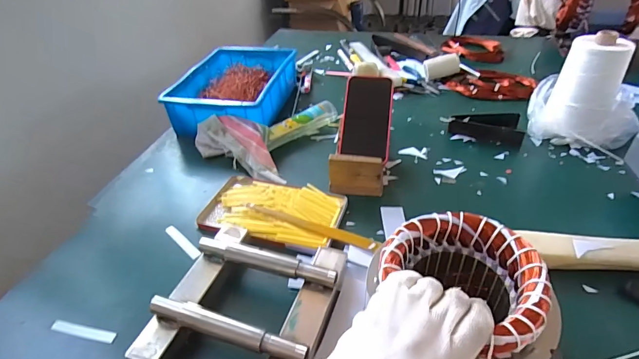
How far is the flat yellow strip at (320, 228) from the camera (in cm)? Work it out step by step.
Edges: (246, 205), (377, 247)
Actual size ≈ 19.6 cm
Size in the image = sqrt((377 - 246)^2 + (247 - 205)^2) = 138 px
Focal length ≈ 380 px
Distance = focal length * actual size / size in the image = 380 * 19.6 / 138 = 54.0 cm
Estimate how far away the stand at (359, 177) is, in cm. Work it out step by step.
Edges: (328, 175), (383, 175)
Actual size ≈ 8.3 cm
Size in the image = 383 - 328 = 55 px
Distance = focal length * actual size / size in the image = 380 * 8.3 / 55 = 57.3 cm
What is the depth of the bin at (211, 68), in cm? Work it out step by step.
Edges: (157, 99), (295, 78)
Actual size ≈ 30.2 cm
Size in the image = sqrt((295 - 157)^2 + (99 - 78)^2) = 140 px
Distance = focal length * actual size / size in the image = 380 * 30.2 / 140 = 82.0 cm
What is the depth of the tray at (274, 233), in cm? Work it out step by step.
Edges: (212, 197), (338, 225)
Actual size ≈ 19.3 cm
Size in the image = sqrt((338 - 212)^2 + (225 - 197)^2) = 129 px
Distance = focal length * actual size / size in the image = 380 * 19.3 / 129 = 56.9 cm
